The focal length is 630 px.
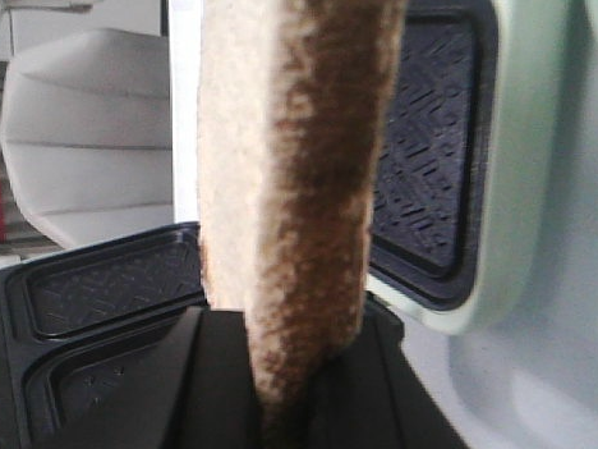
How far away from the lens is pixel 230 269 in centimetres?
12.6

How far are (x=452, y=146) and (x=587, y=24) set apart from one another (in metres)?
0.073

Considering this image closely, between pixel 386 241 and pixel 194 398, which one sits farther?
pixel 386 241

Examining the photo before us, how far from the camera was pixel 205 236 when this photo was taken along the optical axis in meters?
0.173

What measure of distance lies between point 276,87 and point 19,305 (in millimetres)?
313

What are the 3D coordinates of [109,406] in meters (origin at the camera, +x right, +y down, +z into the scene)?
(-0.024, 0.023, 0.081)

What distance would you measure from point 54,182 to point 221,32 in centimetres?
127.6

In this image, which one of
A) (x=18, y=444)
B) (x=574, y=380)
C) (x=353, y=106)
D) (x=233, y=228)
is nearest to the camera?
(x=353, y=106)

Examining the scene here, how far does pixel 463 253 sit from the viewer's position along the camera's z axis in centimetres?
25.5

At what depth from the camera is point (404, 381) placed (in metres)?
0.092

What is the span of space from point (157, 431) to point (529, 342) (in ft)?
0.871

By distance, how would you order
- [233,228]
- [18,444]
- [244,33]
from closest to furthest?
[244,33]
[233,228]
[18,444]

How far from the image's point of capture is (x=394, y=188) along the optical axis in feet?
0.960

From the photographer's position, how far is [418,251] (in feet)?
0.919

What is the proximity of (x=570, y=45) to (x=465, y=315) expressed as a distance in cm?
12.2

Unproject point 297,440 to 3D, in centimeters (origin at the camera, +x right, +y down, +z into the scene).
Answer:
(0.0, 3.3, 9.7)

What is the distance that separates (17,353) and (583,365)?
26.3 centimetres

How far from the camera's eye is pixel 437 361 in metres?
0.367

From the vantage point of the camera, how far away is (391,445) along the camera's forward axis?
7.9 cm

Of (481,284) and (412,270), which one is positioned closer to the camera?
(481,284)

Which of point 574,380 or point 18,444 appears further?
point 574,380

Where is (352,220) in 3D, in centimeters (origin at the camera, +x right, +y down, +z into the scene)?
(0.7, -0.1, 8.3)

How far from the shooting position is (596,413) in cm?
27.8
